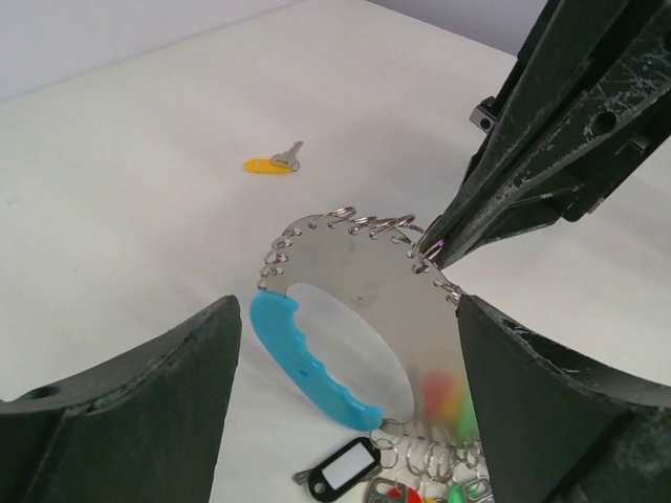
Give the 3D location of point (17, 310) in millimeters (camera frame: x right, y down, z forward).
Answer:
(-230, 43, 334)

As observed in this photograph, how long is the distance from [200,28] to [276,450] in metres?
0.609

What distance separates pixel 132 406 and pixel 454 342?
0.157 metres

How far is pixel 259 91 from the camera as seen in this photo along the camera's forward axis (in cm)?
56.3

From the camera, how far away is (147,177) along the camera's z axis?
44.2cm

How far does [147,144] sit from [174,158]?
0.040 metres

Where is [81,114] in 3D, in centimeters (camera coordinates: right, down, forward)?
(-28.0, -15.1, 50.9)

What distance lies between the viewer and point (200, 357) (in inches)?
4.36

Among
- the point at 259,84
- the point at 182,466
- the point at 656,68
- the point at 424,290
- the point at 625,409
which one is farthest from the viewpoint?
the point at 259,84

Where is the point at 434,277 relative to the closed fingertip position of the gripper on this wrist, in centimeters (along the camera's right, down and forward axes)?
(3.7, -0.8, 4.1)

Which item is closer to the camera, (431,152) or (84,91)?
(431,152)

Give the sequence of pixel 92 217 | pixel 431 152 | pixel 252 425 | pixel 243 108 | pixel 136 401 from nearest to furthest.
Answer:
pixel 136 401 → pixel 252 425 → pixel 92 217 → pixel 431 152 → pixel 243 108

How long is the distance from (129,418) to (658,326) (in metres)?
0.405

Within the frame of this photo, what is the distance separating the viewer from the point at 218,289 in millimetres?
355

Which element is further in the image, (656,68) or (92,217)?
(92,217)

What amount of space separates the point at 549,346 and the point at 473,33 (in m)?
0.793

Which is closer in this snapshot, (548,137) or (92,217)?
(548,137)

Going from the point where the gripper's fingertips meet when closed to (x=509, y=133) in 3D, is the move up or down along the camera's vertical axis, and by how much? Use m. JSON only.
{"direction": "up", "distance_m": 0.064}

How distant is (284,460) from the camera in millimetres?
271

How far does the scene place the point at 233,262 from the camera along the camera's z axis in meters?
0.375

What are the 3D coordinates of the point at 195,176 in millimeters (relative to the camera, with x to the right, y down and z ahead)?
(-136, -73, 448)

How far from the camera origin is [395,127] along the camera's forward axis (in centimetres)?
52.6

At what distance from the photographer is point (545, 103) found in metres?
0.167

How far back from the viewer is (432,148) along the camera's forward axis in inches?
19.70

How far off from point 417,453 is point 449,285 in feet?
0.459

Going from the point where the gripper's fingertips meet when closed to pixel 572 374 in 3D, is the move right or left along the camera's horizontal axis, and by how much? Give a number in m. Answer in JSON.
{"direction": "right", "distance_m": 0.039}

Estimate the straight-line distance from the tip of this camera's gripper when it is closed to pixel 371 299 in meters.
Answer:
0.064
